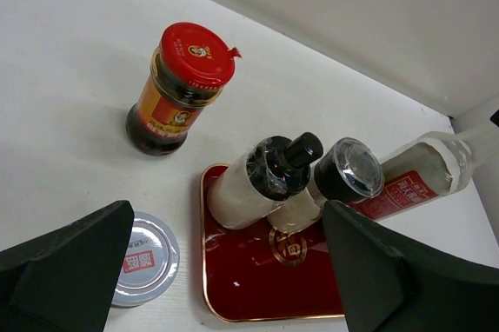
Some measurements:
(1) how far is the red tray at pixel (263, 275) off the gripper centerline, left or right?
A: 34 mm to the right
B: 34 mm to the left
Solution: A
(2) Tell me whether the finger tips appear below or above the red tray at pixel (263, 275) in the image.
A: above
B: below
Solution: A
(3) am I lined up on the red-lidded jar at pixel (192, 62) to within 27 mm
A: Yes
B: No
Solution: B
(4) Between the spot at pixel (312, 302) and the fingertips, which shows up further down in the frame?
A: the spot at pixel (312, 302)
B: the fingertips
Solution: A
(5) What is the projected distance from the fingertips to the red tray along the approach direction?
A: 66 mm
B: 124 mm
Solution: A
